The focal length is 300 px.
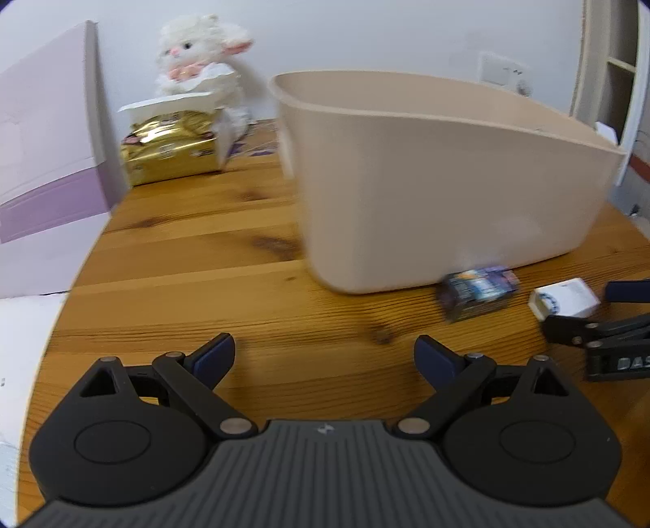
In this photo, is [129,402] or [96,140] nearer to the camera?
[129,402]

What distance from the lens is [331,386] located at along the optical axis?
152 mm

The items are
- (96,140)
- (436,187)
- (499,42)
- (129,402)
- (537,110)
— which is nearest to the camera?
(129,402)

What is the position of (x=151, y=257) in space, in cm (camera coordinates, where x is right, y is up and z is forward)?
(-15.0, 0.6, 23.1)

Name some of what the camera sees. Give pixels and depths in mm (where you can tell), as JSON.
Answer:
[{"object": "white plush lamb", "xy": [199, 57], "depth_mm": 343}, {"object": "purple-and-white board", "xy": [41, 163]}, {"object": "dark box", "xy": [479, 291], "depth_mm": 169}, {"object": "gold tissue pack", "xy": [171, 150], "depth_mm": 316}, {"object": "white box", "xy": [565, 303], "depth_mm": 165}, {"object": "bin", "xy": [447, 183], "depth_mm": 130}]

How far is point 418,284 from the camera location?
188 millimetres

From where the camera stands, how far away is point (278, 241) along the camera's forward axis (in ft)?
0.797

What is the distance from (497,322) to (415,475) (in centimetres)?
16.7

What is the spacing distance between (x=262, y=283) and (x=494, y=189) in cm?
15.8

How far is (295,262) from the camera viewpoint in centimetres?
22.4

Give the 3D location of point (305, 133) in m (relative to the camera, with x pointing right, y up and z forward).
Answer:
(-0.009, 0.057, 0.124)

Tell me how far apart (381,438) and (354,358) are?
0.359ft

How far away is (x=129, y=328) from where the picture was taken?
17.5 cm

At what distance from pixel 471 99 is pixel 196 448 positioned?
0.392m

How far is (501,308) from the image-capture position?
186mm

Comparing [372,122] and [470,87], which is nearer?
[372,122]

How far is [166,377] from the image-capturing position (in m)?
0.077

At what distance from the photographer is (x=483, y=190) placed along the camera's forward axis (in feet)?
0.447
